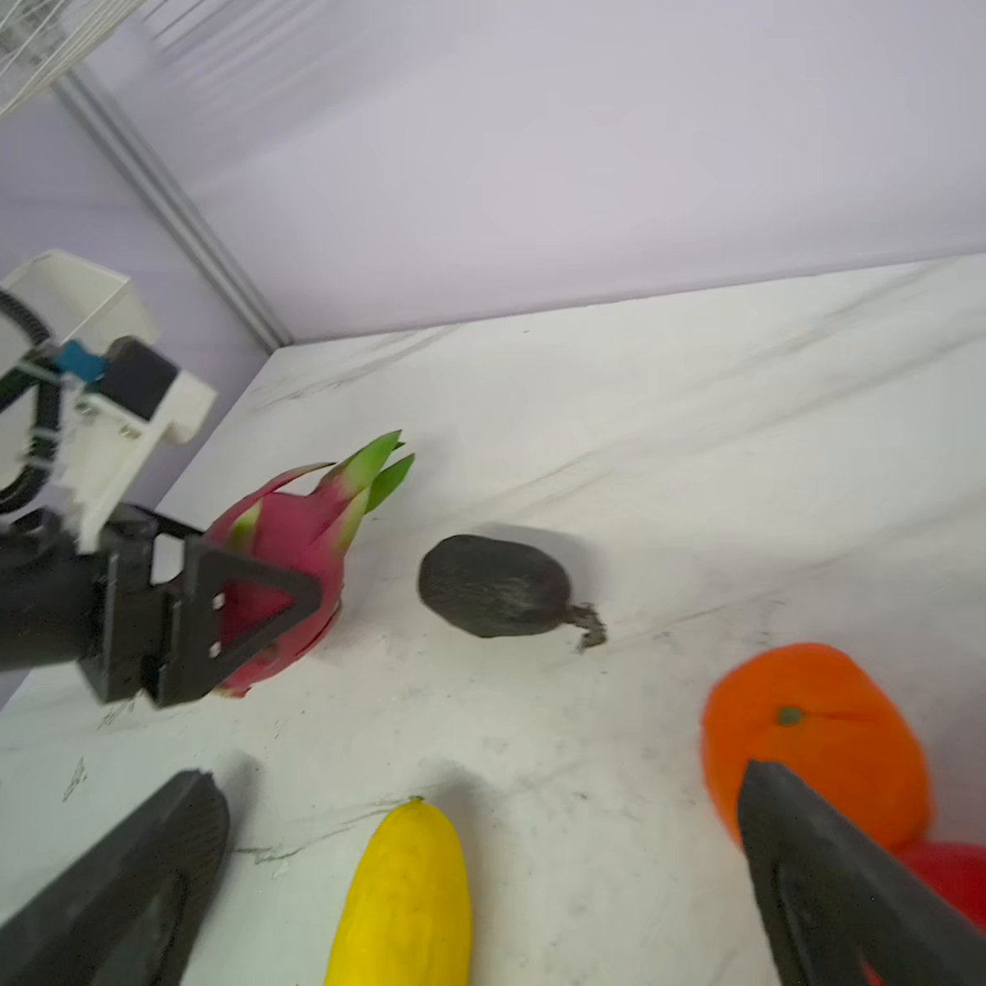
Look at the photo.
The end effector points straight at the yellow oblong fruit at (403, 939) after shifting 2.5cm to the left and 15.5cm down.
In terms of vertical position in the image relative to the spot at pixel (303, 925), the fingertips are further up.
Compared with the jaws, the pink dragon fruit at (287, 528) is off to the left.
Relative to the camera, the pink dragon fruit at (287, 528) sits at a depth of 31.3cm.
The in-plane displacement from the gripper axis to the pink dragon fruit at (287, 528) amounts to 10.1cm to the left and 7.8cm down.
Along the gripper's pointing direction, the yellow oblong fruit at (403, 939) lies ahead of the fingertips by 5.3cm.
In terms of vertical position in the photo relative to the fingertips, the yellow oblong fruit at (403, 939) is further down.
